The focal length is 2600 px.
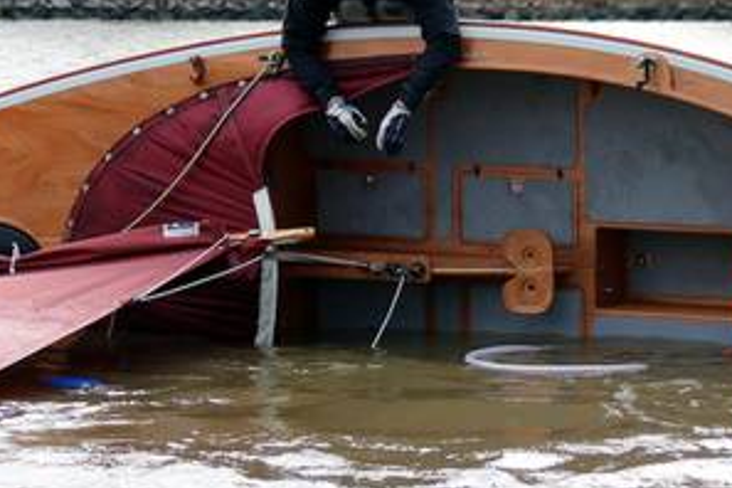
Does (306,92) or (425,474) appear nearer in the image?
(425,474)

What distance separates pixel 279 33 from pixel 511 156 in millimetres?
1168

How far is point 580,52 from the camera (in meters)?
10.8

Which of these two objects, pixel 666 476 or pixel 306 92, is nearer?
pixel 666 476

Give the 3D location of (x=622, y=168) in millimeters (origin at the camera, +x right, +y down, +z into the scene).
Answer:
(1126, -330, 11408)

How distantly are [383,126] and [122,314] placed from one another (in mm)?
1717

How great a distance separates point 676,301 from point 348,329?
1.55 meters

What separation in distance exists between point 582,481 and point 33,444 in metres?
2.03

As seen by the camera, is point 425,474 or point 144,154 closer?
point 425,474

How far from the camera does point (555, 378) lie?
10.8 m

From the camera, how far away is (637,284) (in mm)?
11846

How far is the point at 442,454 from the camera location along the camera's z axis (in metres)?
9.36

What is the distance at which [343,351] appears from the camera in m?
11.6

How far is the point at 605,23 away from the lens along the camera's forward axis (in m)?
46.0

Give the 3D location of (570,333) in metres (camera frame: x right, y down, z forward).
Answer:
(0.92, 0.40, 11.68)

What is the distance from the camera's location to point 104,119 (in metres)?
11.6

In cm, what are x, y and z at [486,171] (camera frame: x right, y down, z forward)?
(54, -33, 1163)

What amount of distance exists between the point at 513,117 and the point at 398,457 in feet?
8.76

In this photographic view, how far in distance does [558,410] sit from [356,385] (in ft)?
3.25

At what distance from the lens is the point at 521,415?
10.1 m

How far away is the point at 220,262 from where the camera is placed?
1135 cm
